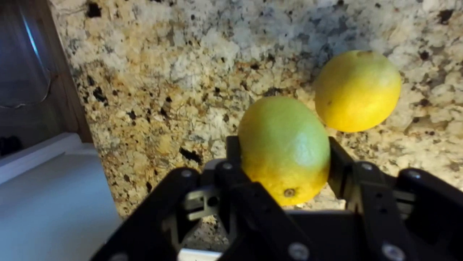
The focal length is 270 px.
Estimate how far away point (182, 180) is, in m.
0.111
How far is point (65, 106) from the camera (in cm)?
167.6
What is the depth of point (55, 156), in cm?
157.5
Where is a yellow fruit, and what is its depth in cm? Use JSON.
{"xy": [282, 132], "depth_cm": 14.1}
